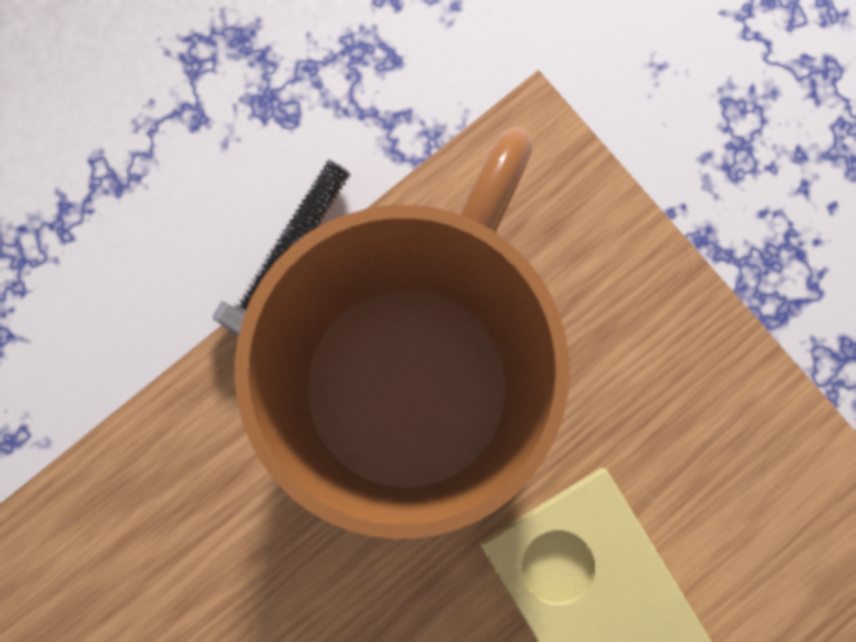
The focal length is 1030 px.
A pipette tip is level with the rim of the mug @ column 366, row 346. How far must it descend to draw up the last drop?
78 millimeters
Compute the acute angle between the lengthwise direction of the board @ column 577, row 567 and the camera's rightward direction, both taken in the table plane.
59°
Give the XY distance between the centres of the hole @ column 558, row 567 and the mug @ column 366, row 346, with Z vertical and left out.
74 millimeters
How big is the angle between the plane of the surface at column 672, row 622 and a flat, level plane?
0°
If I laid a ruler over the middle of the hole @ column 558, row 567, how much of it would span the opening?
23 millimeters
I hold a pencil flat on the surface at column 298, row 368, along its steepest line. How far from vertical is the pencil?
9°
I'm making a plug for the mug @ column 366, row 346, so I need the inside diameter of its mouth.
77 millimeters
